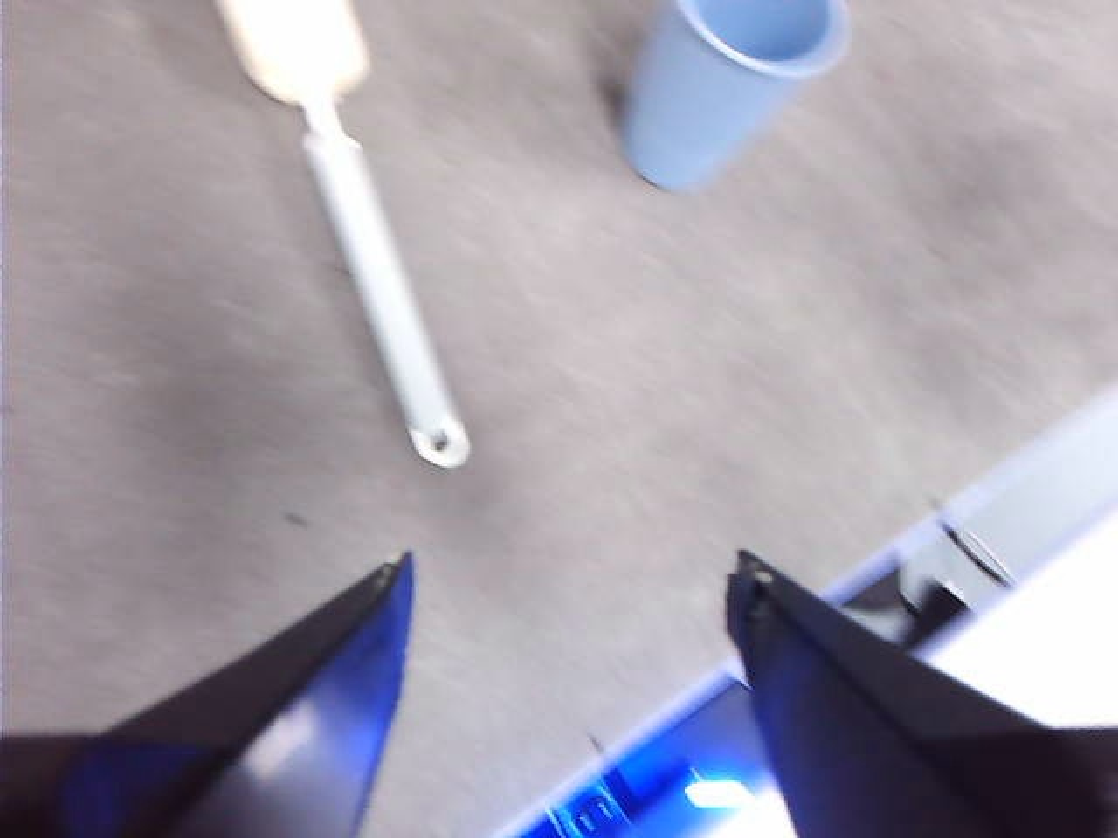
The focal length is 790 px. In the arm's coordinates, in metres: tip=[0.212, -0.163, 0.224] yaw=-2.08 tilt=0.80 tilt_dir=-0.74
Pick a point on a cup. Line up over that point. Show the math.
Cup: at (725, 79)
Going straight down, the gripper lands at: (451, 692)
Error right in the image: about 0.099 m
Error up in the image: about 0.254 m
Image right, in the arm's axes = (cos(yaw), sin(yaw)) = (cos(-2.08), sin(-2.08)) = (-0.487, -0.873)
Image up, in the arm's axes = (-sin(yaw), cos(yaw)) = (0.873, -0.487)
Move = error right * image right + error up * image up = 0.099 * (-0.487, -0.873) + 0.254 * (0.873, -0.487) = (0.174, -0.210) m
New position = tip + move = (0.212, -0.163) + (0.174, -0.210) = (0.386, -0.373) m
Distance to move = sqrt(0.174^2 + (-0.210)^2) = 0.273 m
Lined up before moving (within 0.02 m)? 0.273 >= 0.02, so no
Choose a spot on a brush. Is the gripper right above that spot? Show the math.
Brush: at (371, 245)
Going straight down, the gripper lands at: (451, 692)
Error right in the image: about -0.050 m
Error up in the image: about 0.190 m
Image right, in the arm's axes = (cos(yaw), sin(yaw)) = (cos(-2.08), sin(-2.08)) = (-0.487, -0.873)
Image up, in the arm's axes = (-sin(yaw), cos(yaw)) = (0.873, -0.487)
Move = error right * image right + error up * image up = -0.050 * (-0.487, -0.873) + 0.190 * (0.873, -0.487) = (0.190, -0.049) m
New position = tip + move = (0.212, -0.163) + (0.190, -0.049) = (0.402, -0.212) m
Distance to move = sqrt(0.190^2 + (-0.049)^2) = 0.196 m
Lined up (within 0.02 m)? 0.196 >= 0.02, so no
